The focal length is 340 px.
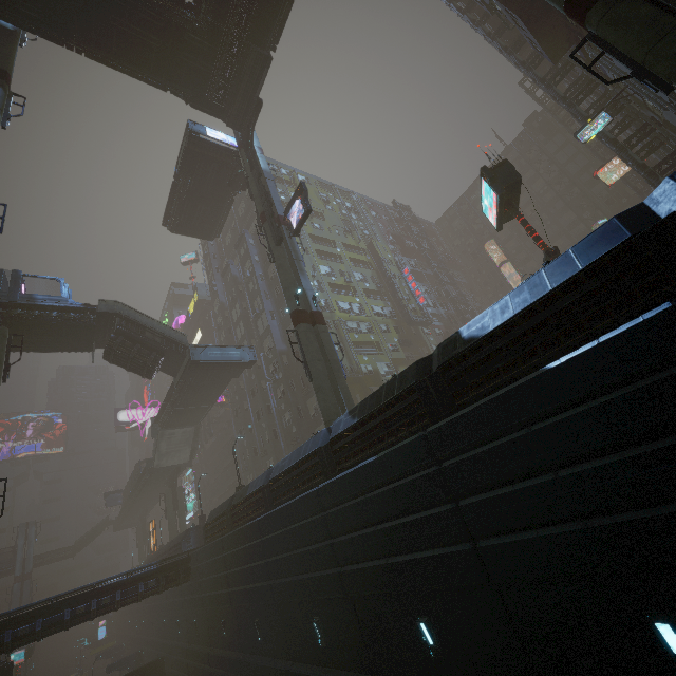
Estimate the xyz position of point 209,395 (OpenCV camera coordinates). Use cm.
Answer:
(-1398, 627, 3681)

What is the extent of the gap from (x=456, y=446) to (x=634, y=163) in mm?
28280

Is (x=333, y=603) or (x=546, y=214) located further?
(x=546, y=214)

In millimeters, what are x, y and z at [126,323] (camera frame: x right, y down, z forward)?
(-17152, -1155, 27375)

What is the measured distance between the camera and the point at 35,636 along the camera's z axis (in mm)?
20156

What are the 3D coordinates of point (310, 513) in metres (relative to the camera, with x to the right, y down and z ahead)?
(-1.12, 7.06, 13.58)

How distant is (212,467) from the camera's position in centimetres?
5428

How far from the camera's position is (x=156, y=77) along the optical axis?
24344 mm

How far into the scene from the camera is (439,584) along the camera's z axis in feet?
28.8

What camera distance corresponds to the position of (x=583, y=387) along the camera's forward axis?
6449mm

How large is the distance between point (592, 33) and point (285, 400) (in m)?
32.1

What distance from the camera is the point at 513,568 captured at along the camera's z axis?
7340mm

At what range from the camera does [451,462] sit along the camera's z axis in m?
8.63

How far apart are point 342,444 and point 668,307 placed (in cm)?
997

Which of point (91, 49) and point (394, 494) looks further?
point (91, 49)

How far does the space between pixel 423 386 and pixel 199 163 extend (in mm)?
30417

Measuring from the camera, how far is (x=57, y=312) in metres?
24.9

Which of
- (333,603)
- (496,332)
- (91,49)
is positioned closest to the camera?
(496,332)

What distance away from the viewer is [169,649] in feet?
98.7

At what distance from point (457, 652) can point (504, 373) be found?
717 cm

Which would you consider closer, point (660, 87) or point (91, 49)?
point (660, 87)

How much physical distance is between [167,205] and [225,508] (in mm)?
28472

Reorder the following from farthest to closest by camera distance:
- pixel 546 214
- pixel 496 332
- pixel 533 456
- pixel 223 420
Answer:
pixel 546 214
pixel 223 420
pixel 496 332
pixel 533 456
